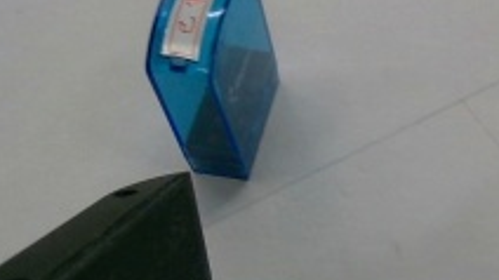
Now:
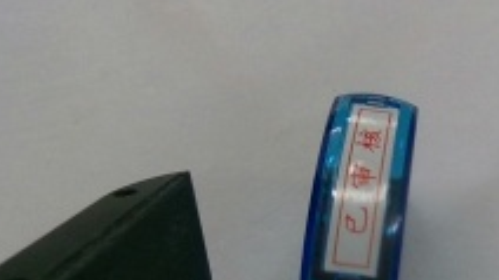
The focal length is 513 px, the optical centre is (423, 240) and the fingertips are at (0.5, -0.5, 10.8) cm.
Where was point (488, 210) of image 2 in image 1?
[343, 92]
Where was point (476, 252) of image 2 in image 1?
[329, 120]
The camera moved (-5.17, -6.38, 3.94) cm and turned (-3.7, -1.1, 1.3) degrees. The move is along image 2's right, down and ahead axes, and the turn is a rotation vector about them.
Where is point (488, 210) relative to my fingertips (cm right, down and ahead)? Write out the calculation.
Match in image 1: (343, 92)
Lens distortion: small
With the camera's turn undone = (343, 92) rotated by (3.7, 1.1, -1.3) degrees = (348, 58)
Disparity in y = 58 - 210 = -152 px
Pixels from centre = 58 - 240 = -182 px
Depth = (focal length · move down - pixels from centre · move ahead) / disparity = (513 · (-6.38) - (-182) · 3.94) / (-152) = (-3272.94 - (-717.08)) / (-152) = -2555.86 / (-152) = 16.8 cm
Right of the camera = (x - centre x) · depth / focal length = (488 - 423) · 16.8 / 513 = 2.1 cm
Down from the camera = (y - centre y) · depth / focal length = (210 - 240) · 16.8 / 513 = -1.0 cm
From the fingertips = (right, down, depth) - fingertips = (2.1, -1.0, 16.8) - (0.5, -0.5, 10.8) = (1.6, -0.5, 6.0) cm
Between the fingers? no
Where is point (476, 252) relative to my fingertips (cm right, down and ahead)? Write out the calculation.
Match in image 1: (329, 120)
Lens distortion: small
With the camera's turn undone = (329, 120) rotated by (3.7, 1.1, -1.3) degrees = (335, 87)
Disparity in y = 87 - 252 = -165 px
Pixels from centre = 87 - 240 = -153 px
Depth = (focal length · move down - pixels from centre · move ahead) / disparity = (513 · (-6.38) - (-153) · 3.94) / (-165) = (-3272.94 - (-602.82)) / (-165) = -2670.12 / (-165) = 16.2 cm
Right of the camera = (x - centre x) · depth / focal length = (476 - 423) · 16.2 / 513 = 1.7 cm
Down from the camera = (y - centre y) · depth / focal length = (252 - 240) · 16.2 / 513 = 0.4 cm
From the fingertips = (right, down, depth) - fingertips = (1.7, 0.4, 16.2) - (0.5, -0.5, 10.8) = (1.2, 0.9, 5.4) cm
Between the fingers? no
